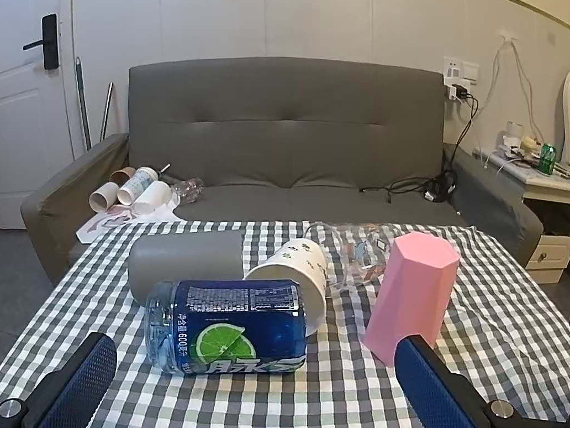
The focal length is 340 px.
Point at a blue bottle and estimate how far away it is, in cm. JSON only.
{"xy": [204, 326], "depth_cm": 22.0}
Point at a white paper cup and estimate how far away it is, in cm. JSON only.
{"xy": [103, 199], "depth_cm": 101.3}
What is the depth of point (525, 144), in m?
1.081
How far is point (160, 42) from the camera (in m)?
1.119
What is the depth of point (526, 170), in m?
0.939
